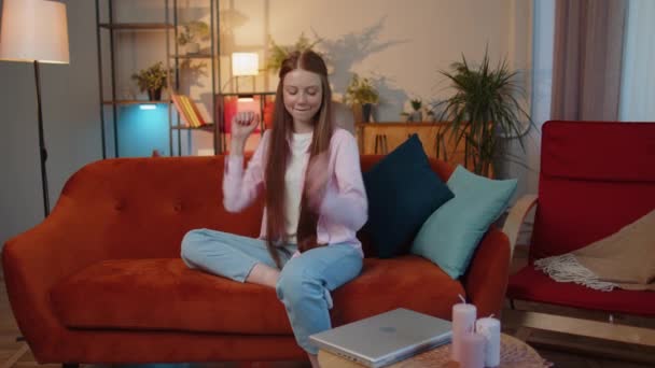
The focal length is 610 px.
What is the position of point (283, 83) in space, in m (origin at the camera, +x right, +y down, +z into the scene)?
(-0.14, -0.33, 2.00)

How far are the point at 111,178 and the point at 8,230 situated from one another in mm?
2212

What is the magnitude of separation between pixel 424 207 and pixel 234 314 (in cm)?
72

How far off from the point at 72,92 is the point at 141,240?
109 inches

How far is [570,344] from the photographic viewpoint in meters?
2.34

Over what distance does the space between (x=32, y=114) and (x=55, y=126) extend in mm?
263

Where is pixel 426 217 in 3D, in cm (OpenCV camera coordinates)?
(33, 11, 208)

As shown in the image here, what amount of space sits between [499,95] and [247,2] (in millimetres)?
2172

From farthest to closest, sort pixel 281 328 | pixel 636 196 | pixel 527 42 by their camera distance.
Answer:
pixel 527 42 > pixel 636 196 > pixel 281 328

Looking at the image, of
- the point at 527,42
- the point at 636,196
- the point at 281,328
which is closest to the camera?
the point at 281,328

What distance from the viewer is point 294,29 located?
4914 mm

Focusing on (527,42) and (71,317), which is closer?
(71,317)

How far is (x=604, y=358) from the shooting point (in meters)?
2.26

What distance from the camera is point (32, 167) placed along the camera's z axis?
4113 millimetres

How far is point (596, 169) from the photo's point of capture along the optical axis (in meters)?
2.38

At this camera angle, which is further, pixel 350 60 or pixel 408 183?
pixel 350 60

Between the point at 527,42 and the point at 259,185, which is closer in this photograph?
the point at 259,185

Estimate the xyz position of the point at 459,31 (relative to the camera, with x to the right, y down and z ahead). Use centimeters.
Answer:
(101, -117, 471)

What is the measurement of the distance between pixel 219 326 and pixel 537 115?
3358mm

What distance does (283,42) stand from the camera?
4.93 meters

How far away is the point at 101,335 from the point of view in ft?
6.20

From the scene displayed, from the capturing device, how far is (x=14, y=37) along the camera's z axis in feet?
8.87

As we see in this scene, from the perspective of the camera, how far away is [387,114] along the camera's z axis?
15.9 ft
